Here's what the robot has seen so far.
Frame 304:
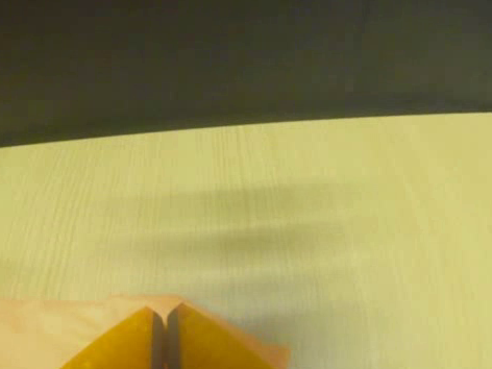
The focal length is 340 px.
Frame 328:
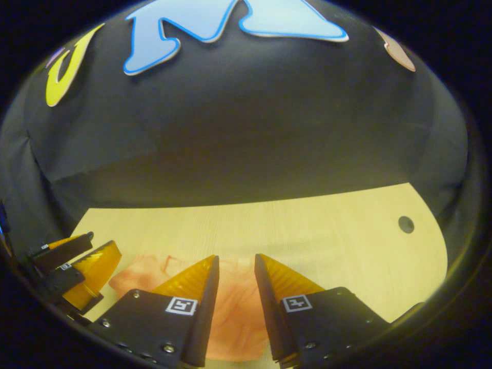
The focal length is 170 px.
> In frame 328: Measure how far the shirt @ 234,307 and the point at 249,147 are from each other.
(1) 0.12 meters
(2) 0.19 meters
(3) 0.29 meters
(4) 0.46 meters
(3) 0.29 meters
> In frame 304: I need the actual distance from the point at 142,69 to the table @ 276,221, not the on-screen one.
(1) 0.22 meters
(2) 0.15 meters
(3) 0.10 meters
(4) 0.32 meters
(2) 0.15 meters
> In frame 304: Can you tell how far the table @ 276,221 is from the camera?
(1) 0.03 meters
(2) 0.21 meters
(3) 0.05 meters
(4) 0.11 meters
(2) 0.21 meters
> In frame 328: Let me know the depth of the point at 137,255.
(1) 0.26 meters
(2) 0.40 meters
(1) 0.26 meters
